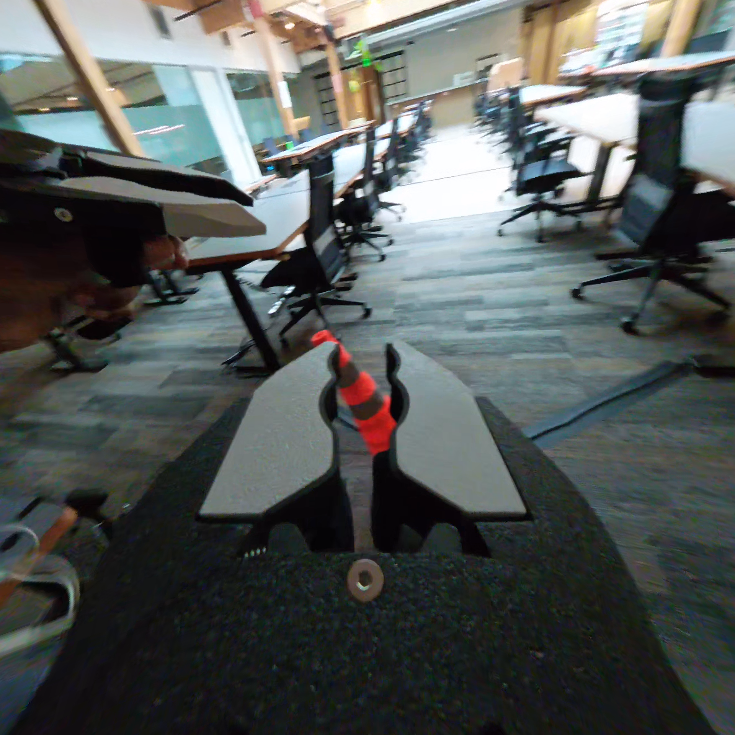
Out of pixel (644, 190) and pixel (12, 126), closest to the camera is pixel (644, 190).
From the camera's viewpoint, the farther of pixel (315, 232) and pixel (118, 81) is pixel (118, 81).
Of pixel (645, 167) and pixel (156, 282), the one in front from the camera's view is pixel (645, 167).
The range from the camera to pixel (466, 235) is 3.0 m.
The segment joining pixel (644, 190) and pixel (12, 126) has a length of 6.5 m.
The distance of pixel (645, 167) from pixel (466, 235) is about 1.6 m.
